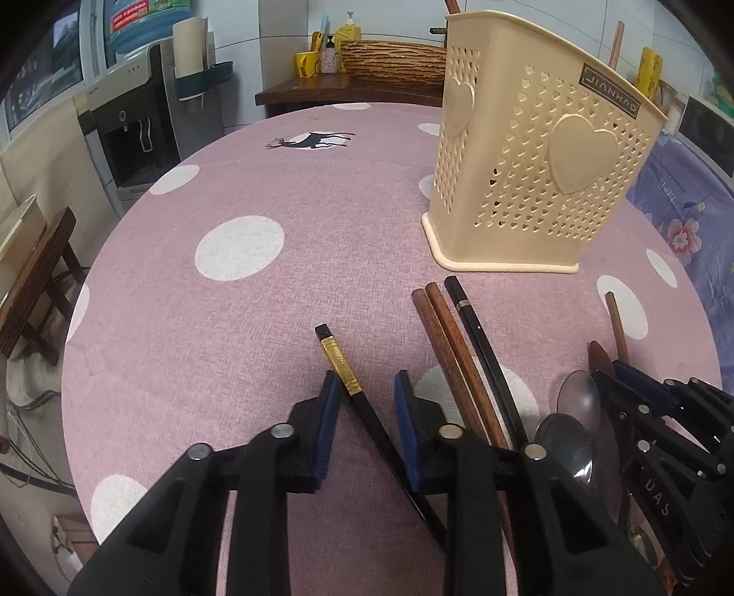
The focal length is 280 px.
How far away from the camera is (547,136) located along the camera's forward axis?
96 millimetres

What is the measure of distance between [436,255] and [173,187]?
29.4 cm

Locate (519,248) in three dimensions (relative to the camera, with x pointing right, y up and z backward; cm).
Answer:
(10.1, 3.9, -16.5)

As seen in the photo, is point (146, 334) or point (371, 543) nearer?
point (371, 543)

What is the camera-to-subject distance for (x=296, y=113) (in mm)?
385

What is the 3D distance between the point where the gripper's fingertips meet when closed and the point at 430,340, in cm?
4.0

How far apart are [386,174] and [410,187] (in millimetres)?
32

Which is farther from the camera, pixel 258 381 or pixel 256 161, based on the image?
pixel 256 161

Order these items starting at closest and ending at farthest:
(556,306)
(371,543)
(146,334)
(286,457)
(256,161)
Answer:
1. (286,457)
2. (371,543)
3. (146,334)
4. (556,306)
5. (256,161)

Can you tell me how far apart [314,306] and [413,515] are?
0.390 feet

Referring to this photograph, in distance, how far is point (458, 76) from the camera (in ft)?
0.338

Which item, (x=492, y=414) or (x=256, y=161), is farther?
(x=256, y=161)

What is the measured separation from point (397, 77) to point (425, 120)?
0.335m

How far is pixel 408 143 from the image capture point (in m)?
0.309

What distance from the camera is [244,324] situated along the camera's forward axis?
14.7cm

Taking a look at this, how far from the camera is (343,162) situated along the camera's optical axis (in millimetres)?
264

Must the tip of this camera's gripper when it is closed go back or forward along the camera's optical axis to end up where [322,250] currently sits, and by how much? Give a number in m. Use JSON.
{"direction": "forward", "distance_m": 0.052}

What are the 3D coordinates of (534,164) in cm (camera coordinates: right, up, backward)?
(8.5, 7.3, -11.1)

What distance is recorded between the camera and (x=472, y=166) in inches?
4.72

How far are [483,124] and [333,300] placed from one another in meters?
0.122

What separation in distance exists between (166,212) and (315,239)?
6.70 inches

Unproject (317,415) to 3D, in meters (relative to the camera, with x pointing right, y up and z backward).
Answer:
(-0.016, -0.034, -0.084)

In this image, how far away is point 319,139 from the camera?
0.306 meters

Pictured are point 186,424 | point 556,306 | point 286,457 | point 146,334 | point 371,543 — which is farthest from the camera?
point 556,306

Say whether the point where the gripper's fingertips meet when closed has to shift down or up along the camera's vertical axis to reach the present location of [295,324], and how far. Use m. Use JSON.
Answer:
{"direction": "up", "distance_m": 0.025}

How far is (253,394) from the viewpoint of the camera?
0.406ft

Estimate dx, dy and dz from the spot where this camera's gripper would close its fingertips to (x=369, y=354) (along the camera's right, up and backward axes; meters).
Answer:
(0.001, 0.011, -0.010)
